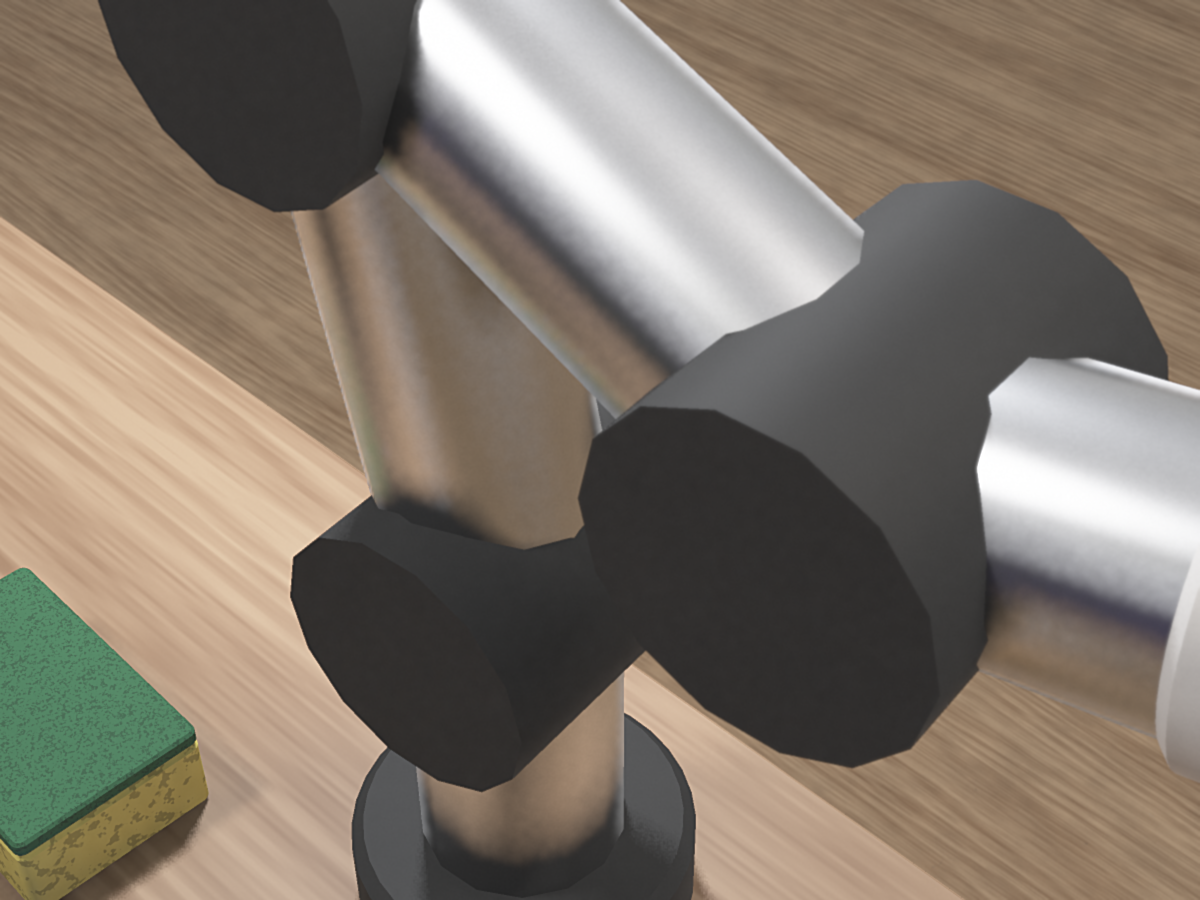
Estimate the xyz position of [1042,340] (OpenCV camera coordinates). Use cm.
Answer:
(8.1, -2.0, 36.5)

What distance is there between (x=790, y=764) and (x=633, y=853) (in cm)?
125.3

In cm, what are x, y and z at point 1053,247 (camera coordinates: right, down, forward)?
(8.6, -3.9, 37.8)

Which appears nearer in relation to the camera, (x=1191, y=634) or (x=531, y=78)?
(x=1191, y=634)

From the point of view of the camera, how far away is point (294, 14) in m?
0.390

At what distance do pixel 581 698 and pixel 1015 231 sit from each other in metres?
0.191

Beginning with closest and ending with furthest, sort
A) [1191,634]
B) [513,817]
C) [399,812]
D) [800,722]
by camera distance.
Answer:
[1191,634]
[800,722]
[513,817]
[399,812]

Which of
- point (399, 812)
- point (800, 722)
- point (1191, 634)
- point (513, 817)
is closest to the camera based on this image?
point (1191, 634)

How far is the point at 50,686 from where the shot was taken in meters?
0.645

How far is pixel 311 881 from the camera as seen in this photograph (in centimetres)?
63.1

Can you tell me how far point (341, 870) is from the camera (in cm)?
63.4

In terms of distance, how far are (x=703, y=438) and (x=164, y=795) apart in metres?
0.348

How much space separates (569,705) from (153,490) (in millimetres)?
309

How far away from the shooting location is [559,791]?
555mm

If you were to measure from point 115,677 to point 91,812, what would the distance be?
0.050 meters

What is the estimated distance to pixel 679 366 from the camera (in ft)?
1.225

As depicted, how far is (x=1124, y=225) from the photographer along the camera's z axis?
244.0cm

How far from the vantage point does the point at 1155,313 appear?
91.03 inches

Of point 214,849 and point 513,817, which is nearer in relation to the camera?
point 513,817

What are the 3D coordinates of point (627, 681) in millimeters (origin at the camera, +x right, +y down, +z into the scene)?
(10, 81, 692)

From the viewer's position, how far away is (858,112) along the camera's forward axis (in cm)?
262.8

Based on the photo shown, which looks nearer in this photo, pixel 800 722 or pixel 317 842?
pixel 800 722

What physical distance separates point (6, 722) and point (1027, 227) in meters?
0.394
